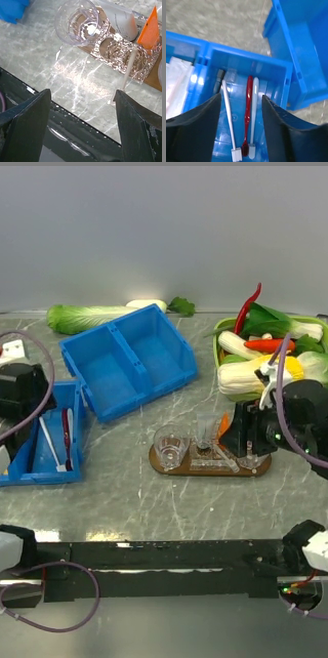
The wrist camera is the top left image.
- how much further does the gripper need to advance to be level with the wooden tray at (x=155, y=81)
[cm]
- 12.2cm
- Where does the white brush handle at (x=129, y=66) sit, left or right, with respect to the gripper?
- right
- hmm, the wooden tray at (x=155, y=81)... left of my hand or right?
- right
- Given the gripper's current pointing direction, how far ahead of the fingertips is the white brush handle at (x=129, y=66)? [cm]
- 10.0cm
